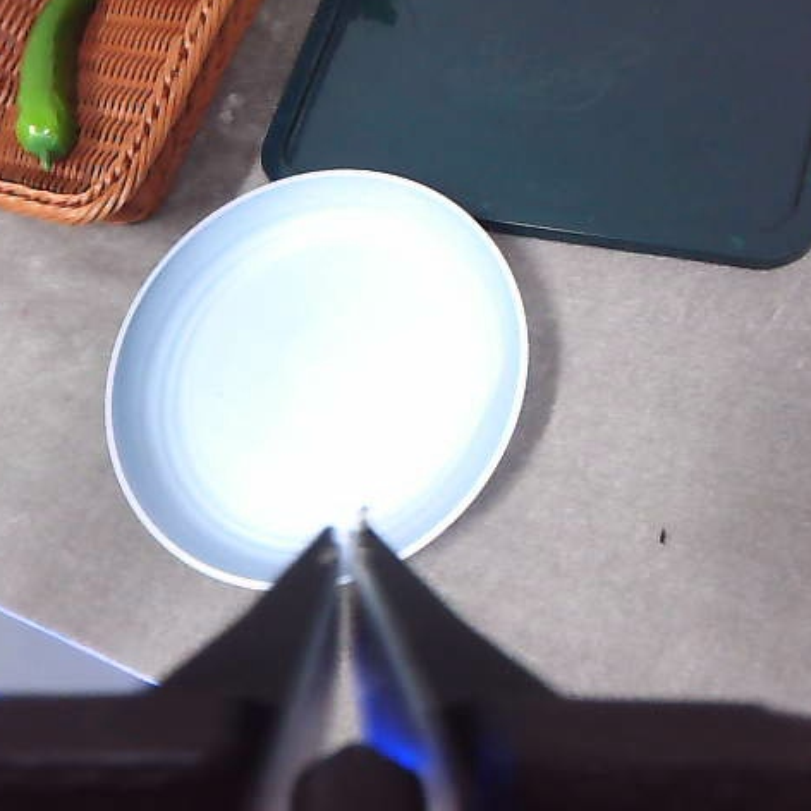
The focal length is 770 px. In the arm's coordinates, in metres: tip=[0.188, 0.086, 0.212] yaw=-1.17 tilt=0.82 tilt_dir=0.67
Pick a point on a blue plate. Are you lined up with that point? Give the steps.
Blue plate: at (212, 349)
Spot straight below the gripper: (487, 674)
Gap right in the picture ≈ -0.127 m
Gap up in the picture ≈ 0.155 m
Picture right, in the arm's axes = (cos(yaw), sin(yaw)) = (cos(-1.17), sin(-1.17)) = (0.390, -0.921)
Picture up, in the arm's axes = (-sin(yaw), cos(yaw)) = (0.921, 0.390)
Move = gap right · picture right + gap up · picture up = -0.127 · (0.390, -0.921) + 0.155 · (0.921, 0.390) = (0.093, 0.177) m
Goal = tip + move = (0.188, 0.086) + (0.093, 0.177) = (0.281, 0.263) m
Distance to move = √(0.093² + 0.177²) = 0.200 m
Lined up (within 0.02 m)? 0.200 ≥ 0.02, so no
